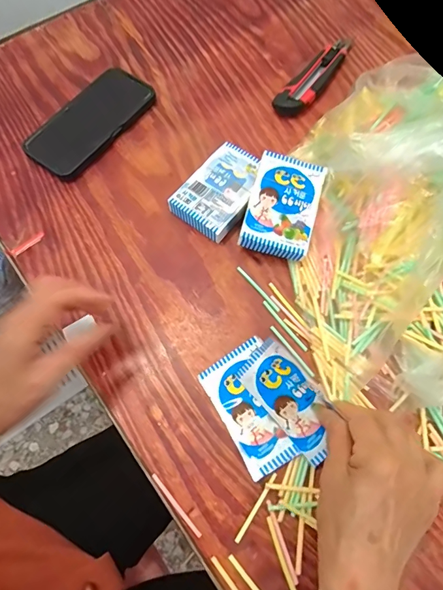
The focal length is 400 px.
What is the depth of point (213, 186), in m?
0.436
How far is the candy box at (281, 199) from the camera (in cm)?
42.3
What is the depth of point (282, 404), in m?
0.346
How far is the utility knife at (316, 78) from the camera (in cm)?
52.3
